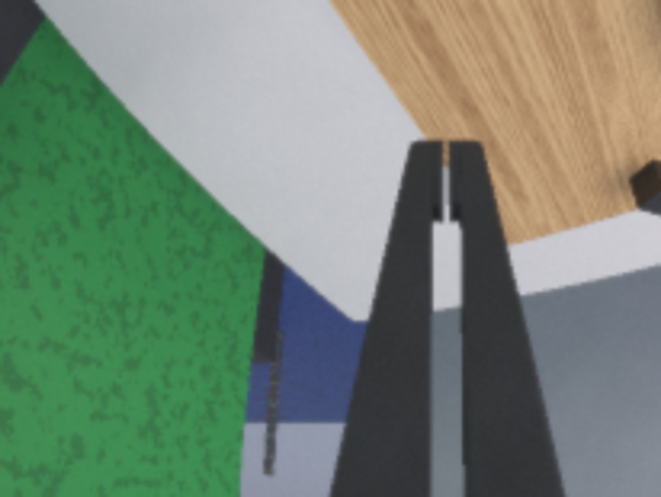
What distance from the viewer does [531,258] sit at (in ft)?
1.310

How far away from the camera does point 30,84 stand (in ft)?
1.175

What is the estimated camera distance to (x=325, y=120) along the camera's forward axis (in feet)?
0.928

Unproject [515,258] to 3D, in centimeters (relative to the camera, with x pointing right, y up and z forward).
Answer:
(13.7, -1.0, 40.0)

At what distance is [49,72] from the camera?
14.77 inches

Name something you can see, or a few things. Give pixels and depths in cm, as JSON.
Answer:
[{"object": "cube", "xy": [656, 187], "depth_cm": 27.9}]

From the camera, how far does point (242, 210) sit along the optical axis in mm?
368

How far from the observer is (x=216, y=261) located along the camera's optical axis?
55.1 cm

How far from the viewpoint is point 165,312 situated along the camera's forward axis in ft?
1.545

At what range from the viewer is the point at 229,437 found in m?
0.514
